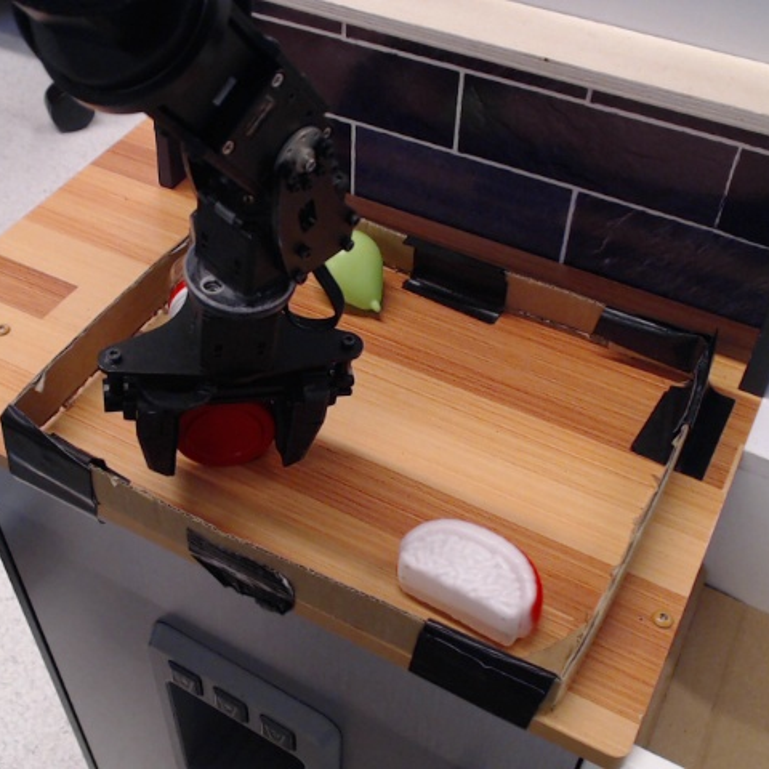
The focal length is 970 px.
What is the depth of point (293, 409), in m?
0.395
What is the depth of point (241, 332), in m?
0.350
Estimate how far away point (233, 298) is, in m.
0.331
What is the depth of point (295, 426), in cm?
40.1
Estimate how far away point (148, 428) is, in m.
0.379
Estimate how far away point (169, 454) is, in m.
0.398
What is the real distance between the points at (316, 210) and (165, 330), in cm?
9.7
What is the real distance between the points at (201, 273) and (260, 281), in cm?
2.5
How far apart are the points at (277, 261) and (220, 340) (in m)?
0.042
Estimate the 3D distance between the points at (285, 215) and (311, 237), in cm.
2.5
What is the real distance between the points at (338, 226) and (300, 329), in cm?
7.0
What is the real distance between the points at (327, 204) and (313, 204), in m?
0.006
